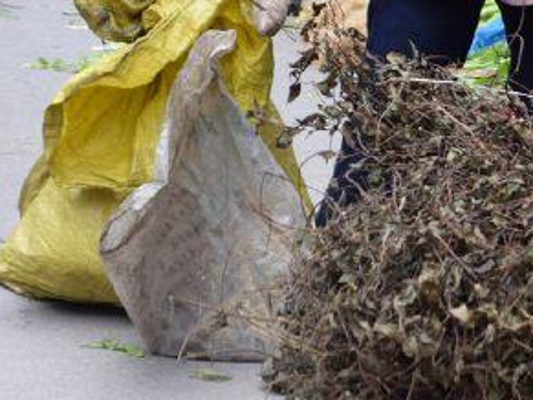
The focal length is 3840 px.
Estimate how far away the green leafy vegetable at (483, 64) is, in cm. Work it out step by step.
Endpoints: (465, 62), (510, 62)
True size ≈ 12.9 cm
Size in pixels = 510 - 465 = 45 px
Distance from the camera = focal length * true size / size in pixels = 3840 * 12.9 / 45 = 1100.8 cm
